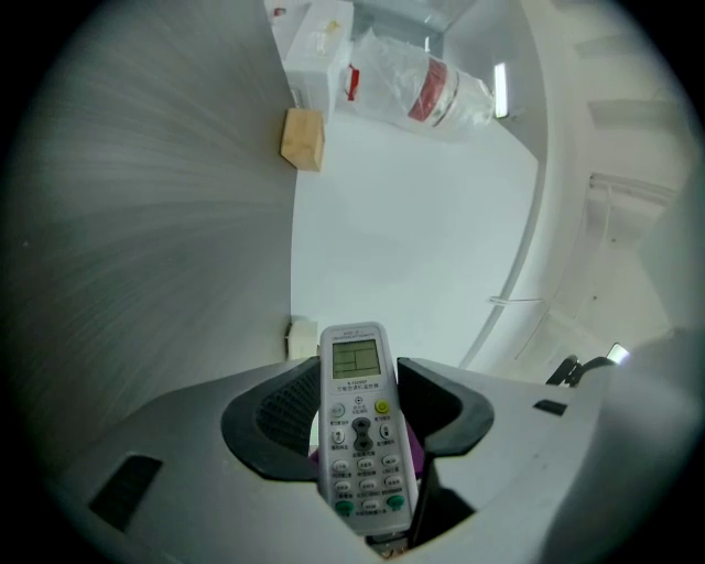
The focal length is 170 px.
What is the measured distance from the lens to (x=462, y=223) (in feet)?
2.306

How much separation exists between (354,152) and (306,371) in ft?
2.221

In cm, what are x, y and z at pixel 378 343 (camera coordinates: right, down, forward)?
(1.4, 4.1, 10.2)

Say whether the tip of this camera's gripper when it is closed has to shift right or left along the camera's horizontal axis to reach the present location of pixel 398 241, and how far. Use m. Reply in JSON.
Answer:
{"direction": "right", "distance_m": 0.174}

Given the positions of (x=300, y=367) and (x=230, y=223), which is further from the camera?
(x=230, y=223)

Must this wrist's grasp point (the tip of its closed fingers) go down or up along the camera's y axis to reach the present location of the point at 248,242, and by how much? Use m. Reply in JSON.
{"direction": "up", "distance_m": 0.117}

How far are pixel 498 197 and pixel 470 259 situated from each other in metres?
0.379

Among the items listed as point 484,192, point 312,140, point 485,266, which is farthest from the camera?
point 485,266

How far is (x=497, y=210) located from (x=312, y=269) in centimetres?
101.1

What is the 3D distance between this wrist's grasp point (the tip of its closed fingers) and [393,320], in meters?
0.799

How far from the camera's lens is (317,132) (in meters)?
0.306

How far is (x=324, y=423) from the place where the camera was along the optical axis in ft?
0.238

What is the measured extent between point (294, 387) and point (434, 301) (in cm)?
92.6

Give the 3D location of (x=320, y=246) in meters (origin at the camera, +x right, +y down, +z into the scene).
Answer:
(-0.145, -0.133, 0.654)

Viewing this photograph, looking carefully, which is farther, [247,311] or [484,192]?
[484,192]

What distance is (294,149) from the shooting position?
1.020ft

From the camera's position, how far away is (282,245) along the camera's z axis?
0.499 m

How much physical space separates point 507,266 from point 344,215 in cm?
108.4

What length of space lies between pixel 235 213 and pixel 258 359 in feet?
1.032

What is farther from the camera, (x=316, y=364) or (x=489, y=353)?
(x=489, y=353)

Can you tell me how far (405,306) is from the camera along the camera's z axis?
33.16 inches

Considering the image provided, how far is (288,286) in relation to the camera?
2.127 feet

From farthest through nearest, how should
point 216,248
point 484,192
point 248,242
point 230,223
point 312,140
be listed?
point 484,192 > point 312,140 > point 248,242 > point 230,223 > point 216,248

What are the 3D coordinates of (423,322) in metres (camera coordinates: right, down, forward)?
(0.395, 0.254, 0.913)

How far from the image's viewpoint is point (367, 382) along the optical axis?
8.9cm

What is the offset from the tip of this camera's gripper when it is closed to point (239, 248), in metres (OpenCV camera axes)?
(-0.192, -0.102, 0.118)

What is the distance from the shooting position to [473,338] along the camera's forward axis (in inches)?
43.22
